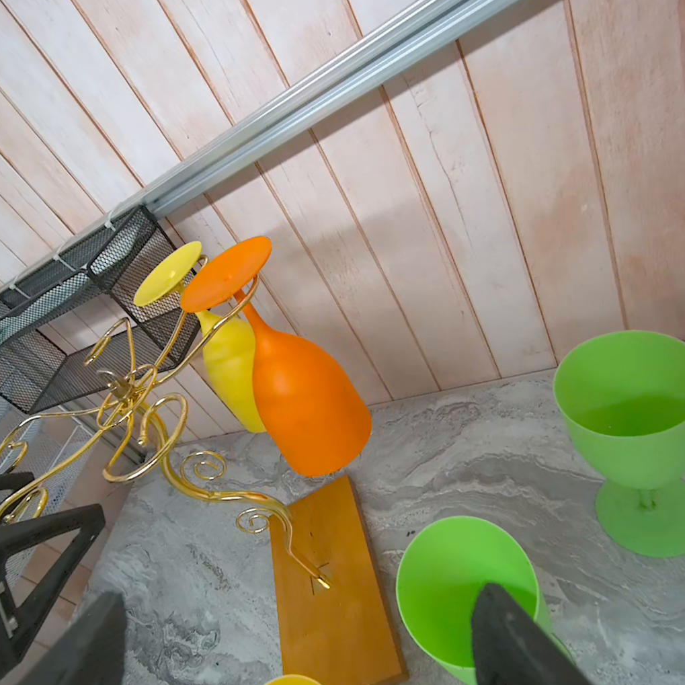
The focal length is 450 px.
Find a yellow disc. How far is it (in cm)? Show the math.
Pixel: (173, 268)
Edges: (137, 306), (200, 242)
Span in pixels = √((200 - 137)² + (306 - 242)²) = 90 px
True span ≈ 7.8 cm
Distance = focal length × true span / span in pixels = 450 × 7.8 / 90 = 39.0 cm
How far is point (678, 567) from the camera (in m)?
0.352
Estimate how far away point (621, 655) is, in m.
0.339
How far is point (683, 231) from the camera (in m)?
0.403
